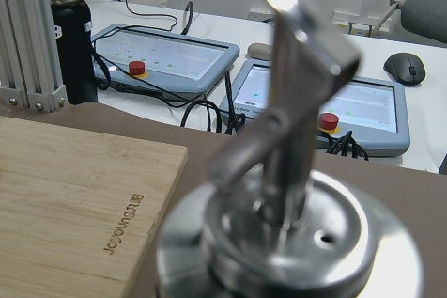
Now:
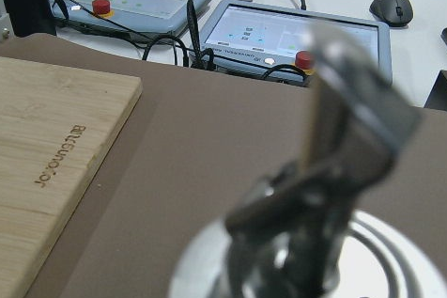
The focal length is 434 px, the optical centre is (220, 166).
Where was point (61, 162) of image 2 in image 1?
[125, 230]
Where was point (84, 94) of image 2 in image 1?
[139, 163]
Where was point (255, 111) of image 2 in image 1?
hidden
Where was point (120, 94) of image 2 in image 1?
[170, 163]
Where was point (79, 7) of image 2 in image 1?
[115, 68]
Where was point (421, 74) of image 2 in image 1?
[436, 135]
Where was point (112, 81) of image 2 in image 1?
[162, 150]
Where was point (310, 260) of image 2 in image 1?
moved
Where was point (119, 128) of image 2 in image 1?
[171, 195]
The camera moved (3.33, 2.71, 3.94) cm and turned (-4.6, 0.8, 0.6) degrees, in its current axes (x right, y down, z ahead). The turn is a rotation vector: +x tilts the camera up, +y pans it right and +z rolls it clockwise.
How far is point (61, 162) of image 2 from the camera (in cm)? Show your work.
In image 1: (125, 230)
Lens distortion: small
With the camera's turn undone = (125, 230) rotated by (4.6, -0.8, -0.6) degrees = (120, 196)
Shift in x = 120 - 61 = 59 px
Pixels from centre = 120 - 220 = -100 px
Depth = (focal length * move right - pixels from centre * move ahead) / shift = (434 * 3.33 - (-100) * 3.94) / 59 = (1445.22 - (-394)) / 59 = 1839.22 / 59 = 31.2 cm
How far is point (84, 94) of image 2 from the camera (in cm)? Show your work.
In image 1: (139, 163)
Lens distortion: small
With the camera's turn undone = (139, 163) rotated by (4.6, -0.8, -0.6) degrees = (132, 129)
Shift in x = 132 - 84 = 48 px
Pixels from centre = 132 - 220 = -88 px
Depth = (focal length * move right - pixels from centre * move ahead) / shift = (434 * 3.33 - (-88) * 3.94) / 48 = (1445.22 - (-346.72)) / 48 = 1791.94 / 48 = 37.3 cm
